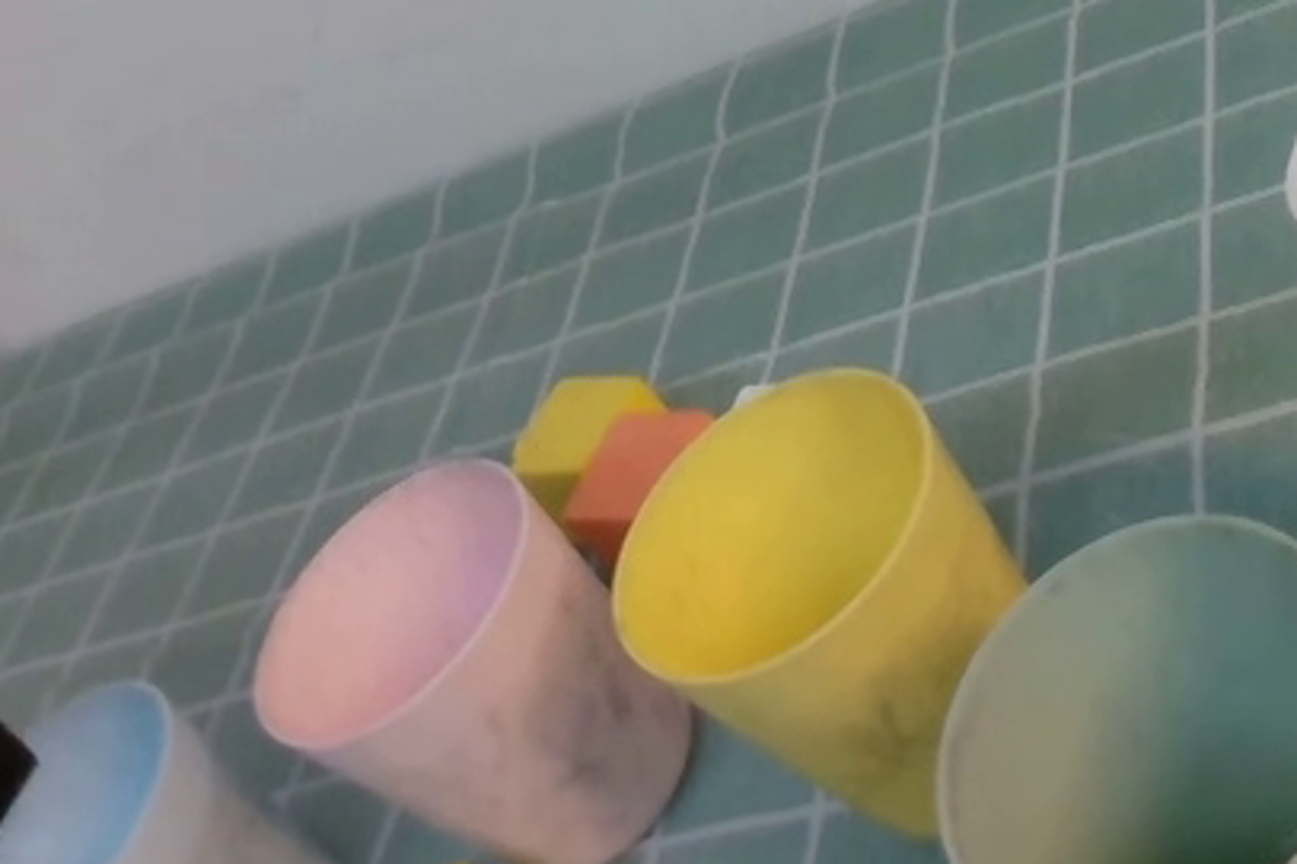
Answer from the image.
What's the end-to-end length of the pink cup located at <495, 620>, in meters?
0.107 meters
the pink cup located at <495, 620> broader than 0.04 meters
yes
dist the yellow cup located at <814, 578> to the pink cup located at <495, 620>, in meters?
0.072 meters
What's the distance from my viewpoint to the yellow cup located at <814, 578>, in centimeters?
44.4 centimeters
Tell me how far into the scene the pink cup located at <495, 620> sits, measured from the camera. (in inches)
17.2 inches
